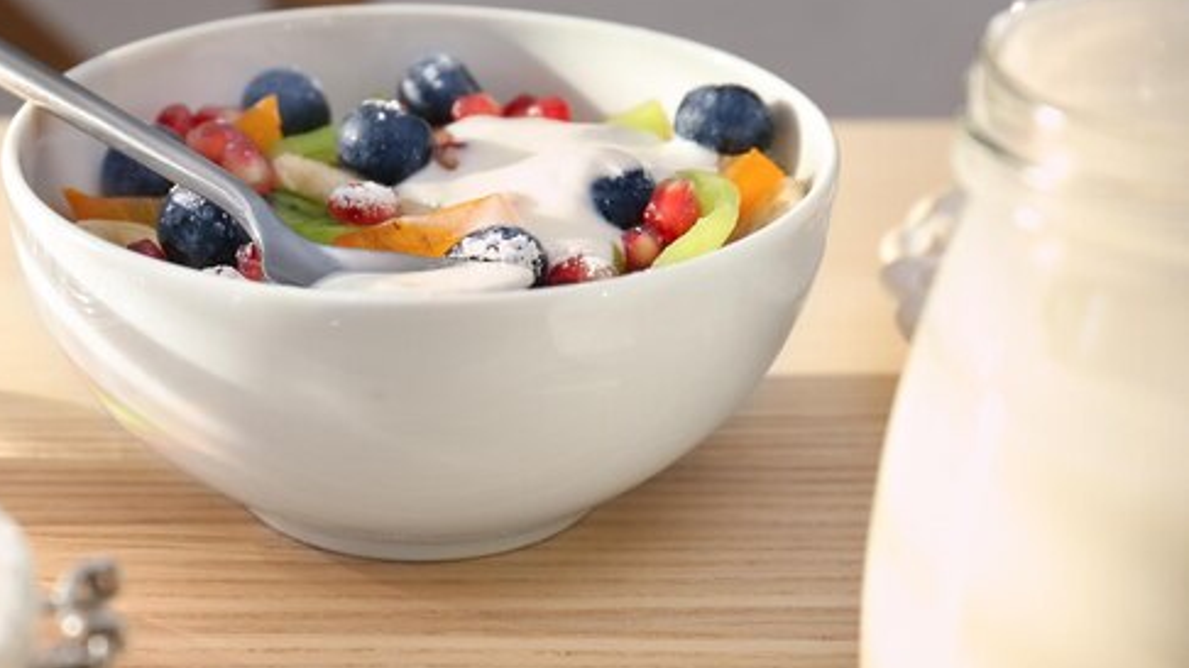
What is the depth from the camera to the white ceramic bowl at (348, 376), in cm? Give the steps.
Edges: (11, 235), (830, 235)
Actual span across the view ≈ 12.9 cm
Span in the image = 830 - 11 = 819 px
Focal length ≈ 3710 px
Distance from the camera = focal length * actual span / span in the image = 3710 * 12.9 / 819 = 58.4 cm
